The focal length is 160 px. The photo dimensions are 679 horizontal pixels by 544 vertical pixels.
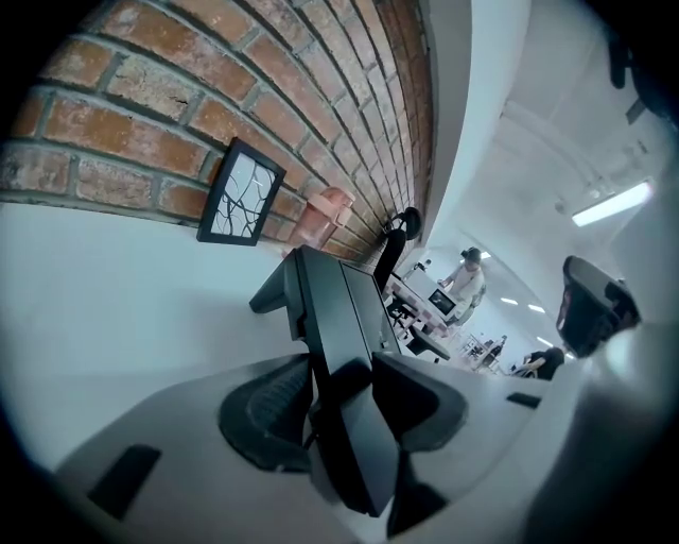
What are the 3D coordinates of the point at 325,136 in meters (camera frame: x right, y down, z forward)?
(-0.033, -0.273, 0.260)

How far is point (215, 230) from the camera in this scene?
0.197m

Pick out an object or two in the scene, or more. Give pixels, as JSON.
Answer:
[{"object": "black handset", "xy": [363, 452]}]

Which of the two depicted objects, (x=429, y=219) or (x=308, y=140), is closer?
(x=308, y=140)

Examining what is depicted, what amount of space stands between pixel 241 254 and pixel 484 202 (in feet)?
11.837

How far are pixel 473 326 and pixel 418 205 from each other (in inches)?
184.53

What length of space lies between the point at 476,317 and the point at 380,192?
5116 millimetres

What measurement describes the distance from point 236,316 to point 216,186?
17.3cm

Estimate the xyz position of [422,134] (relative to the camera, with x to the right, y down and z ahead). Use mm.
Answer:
(323, -553, 474)

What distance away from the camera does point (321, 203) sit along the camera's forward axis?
280mm

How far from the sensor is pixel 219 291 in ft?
0.544

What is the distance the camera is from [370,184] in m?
0.486

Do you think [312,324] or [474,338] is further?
[474,338]

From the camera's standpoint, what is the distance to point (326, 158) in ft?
0.989

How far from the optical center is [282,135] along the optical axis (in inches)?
8.08

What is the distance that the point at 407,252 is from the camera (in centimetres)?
229.5

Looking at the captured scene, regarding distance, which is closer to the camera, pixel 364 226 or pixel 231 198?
pixel 231 198

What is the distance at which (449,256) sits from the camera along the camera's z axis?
2819 mm
